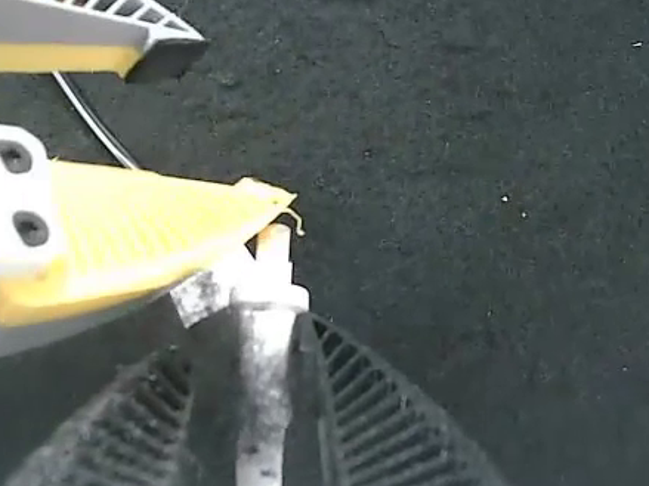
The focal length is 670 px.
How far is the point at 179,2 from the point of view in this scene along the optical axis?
0.23 m

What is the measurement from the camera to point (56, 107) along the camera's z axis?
21.7cm

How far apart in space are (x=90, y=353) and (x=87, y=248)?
0.13 metres

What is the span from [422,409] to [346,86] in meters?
0.16

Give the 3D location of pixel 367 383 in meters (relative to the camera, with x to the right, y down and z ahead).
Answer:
(0.007, 0.022, 0.105)

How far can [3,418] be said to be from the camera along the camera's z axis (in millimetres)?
200

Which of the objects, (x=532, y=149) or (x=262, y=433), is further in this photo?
(x=532, y=149)

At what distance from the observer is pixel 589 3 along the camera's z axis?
0.869 ft

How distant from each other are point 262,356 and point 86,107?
0.14 metres

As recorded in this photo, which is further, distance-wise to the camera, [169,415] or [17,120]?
[17,120]

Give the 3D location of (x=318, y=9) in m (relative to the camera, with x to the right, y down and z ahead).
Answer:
(-0.002, -0.084, 0.241)

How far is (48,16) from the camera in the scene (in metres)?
0.11

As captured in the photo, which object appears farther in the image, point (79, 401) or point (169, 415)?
point (79, 401)

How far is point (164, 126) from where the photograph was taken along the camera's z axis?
8.79 inches

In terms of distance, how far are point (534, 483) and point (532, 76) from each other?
146mm

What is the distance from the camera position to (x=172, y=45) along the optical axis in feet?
0.43

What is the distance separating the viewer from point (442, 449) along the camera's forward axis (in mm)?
91
